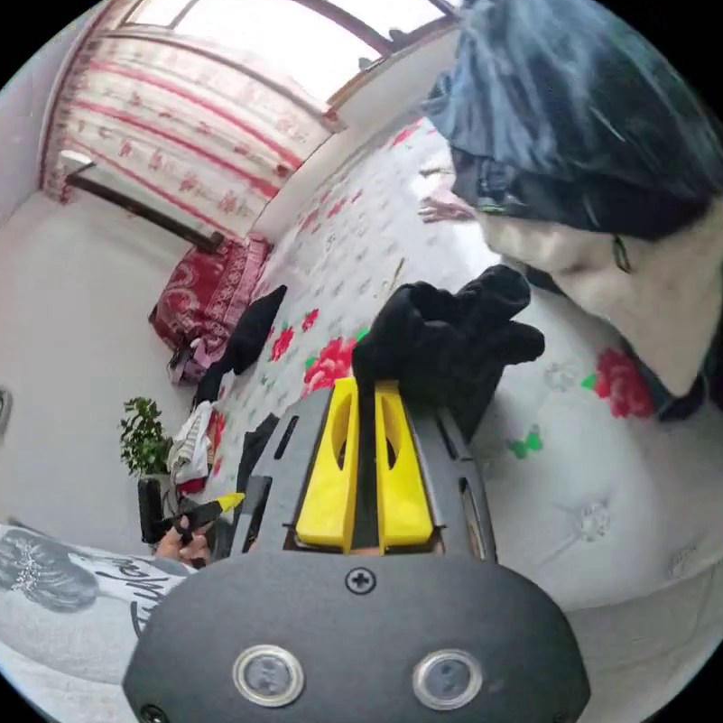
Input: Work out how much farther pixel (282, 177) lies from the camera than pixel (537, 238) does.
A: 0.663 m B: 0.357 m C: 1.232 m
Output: C
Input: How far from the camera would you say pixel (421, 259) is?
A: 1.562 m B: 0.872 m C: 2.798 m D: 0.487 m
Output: D
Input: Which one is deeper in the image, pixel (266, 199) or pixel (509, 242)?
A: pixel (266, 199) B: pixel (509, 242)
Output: A
